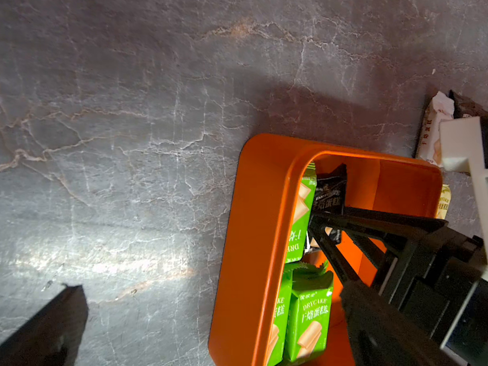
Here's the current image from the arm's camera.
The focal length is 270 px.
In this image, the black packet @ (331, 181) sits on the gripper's right.
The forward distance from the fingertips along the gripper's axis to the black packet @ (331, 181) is 0.124 m.
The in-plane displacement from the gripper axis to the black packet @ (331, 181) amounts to 0.096 m right and 0.039 m down.
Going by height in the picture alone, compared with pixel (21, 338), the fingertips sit higher.
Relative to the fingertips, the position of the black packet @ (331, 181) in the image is higher.
